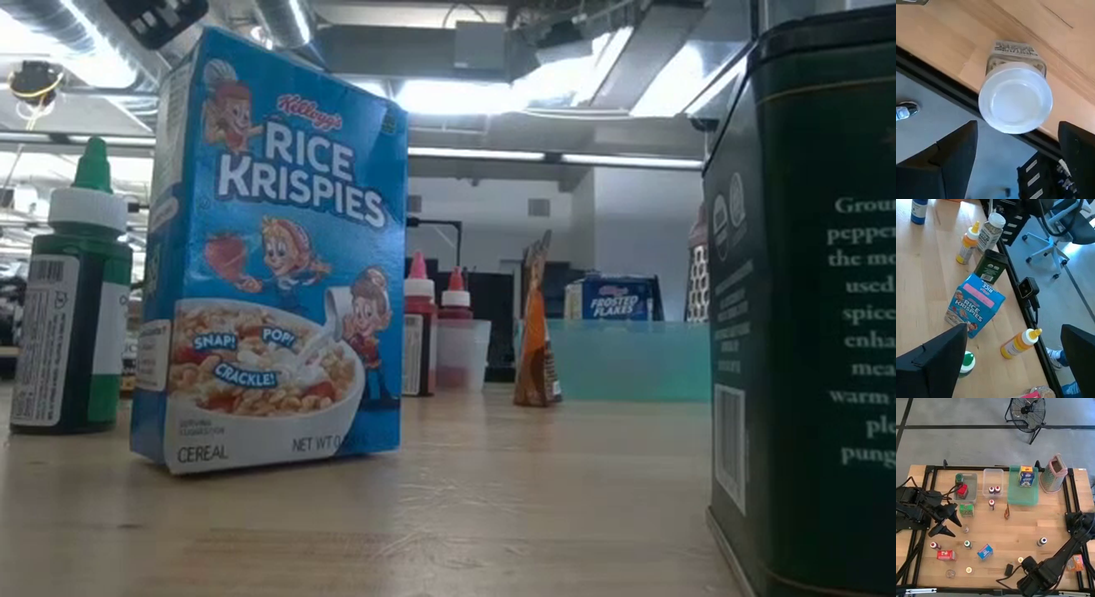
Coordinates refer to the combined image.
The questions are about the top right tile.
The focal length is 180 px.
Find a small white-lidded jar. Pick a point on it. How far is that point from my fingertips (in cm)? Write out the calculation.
Where the fingertips would meet: pixel (1020, 129), depth: about 10.9 cm
Small white-lidded jar: pixel (1015, 105), depth: about 10.8 cm
Ahead = object depth - fingertip depth = 10.8 - 10.9 = -0.1 cm
Right of the fingertips: about -0.3 cm
Down from the fingertips: about -1.4 cm
Distance = sqrt(ahead^2 + right^2 + down^2) = sqrt((-0.1)^2 + (-0.3)^2 + (-1.4)^2) = 1.4 cm
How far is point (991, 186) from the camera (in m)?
1.51
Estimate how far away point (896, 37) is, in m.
0.20
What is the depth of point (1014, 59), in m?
0.12
